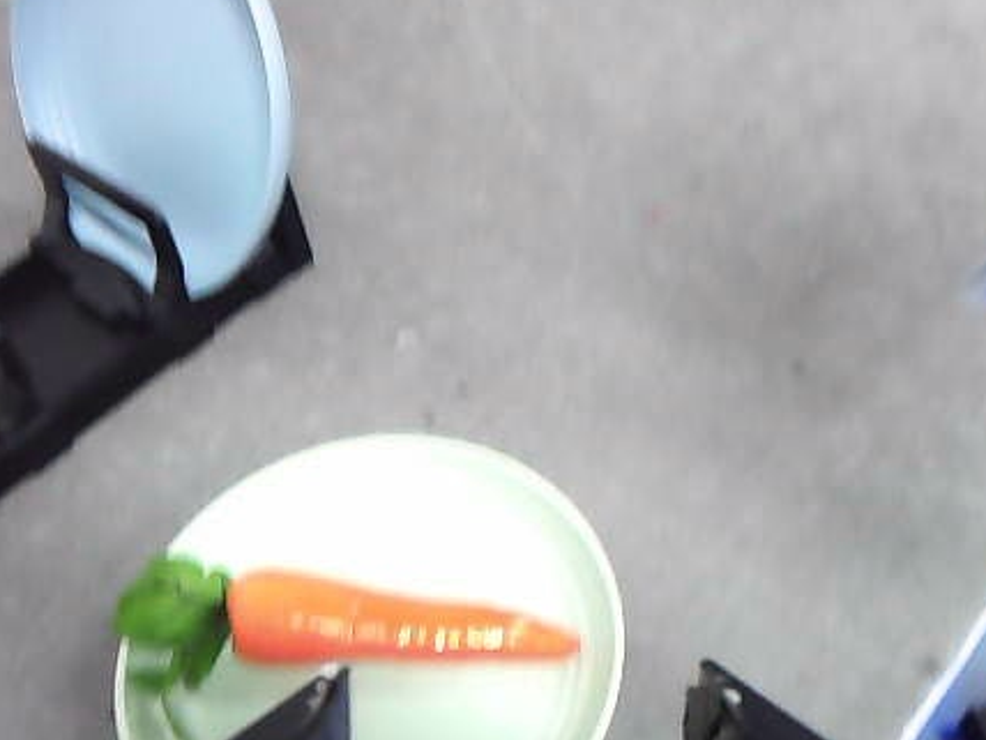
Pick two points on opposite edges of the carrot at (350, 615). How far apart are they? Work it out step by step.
Physical size ≈ 12.2 cm
Opposite edges: (229, 615), (528, 615)
Size in the image = 528 - 229 = 299 px
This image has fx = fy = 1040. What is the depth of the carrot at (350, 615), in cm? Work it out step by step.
Depth = focal length · physical size / size in the image = 1040 · 12.2 / 299 = 42.4 cm
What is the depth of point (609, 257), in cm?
56.6
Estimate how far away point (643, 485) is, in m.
0.48
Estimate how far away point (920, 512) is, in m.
0.46
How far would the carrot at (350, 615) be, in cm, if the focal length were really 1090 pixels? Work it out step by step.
Depth = focal length · physical size / size in the image = 1090 · 12.2 / 299 = 44.5 cm
